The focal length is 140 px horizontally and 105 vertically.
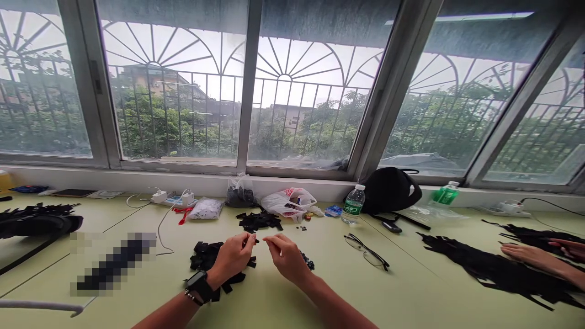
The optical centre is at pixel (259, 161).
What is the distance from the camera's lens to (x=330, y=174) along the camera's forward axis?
92.6cm

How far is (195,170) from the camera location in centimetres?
81.9

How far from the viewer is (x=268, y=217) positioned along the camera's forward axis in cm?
60.5

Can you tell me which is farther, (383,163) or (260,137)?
(260,137)

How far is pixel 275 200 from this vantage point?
26.07 inches

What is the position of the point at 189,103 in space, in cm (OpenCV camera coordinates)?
(-313.2, -340.2, 635.7)

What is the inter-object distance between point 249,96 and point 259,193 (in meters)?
0.65

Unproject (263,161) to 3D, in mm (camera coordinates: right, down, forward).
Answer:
(26, 2, 1134)

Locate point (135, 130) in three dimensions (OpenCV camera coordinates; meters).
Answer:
(-4.575, -1.503, 5.264)

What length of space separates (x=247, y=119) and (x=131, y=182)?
4.216ft

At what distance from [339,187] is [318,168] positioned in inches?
7.78

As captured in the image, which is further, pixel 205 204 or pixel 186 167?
pixel 186 167

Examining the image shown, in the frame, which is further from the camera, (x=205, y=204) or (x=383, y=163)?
(x=383, y=163)

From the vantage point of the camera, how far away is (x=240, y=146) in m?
0.76

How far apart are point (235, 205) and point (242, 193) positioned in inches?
3.71

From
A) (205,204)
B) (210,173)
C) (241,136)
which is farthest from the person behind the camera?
(210,173)

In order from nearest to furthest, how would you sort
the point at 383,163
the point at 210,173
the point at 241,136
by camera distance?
1. the point at 241,136
2. the point at 210,173
3. the point at 383,163

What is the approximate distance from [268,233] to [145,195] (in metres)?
0.63

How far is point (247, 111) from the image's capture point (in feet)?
2.31

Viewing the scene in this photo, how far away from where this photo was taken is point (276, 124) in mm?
6106

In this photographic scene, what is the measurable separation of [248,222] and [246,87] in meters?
0.77

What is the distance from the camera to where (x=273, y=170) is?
958mm

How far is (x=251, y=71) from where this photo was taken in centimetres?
62.2
